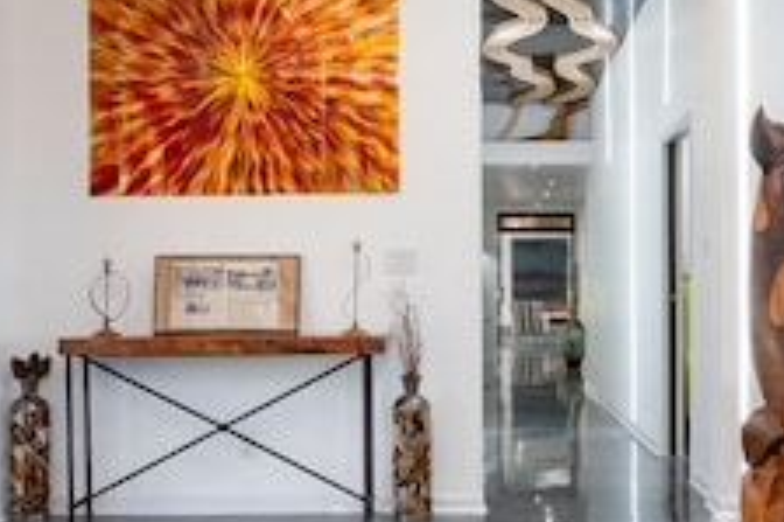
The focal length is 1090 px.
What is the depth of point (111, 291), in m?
5.54
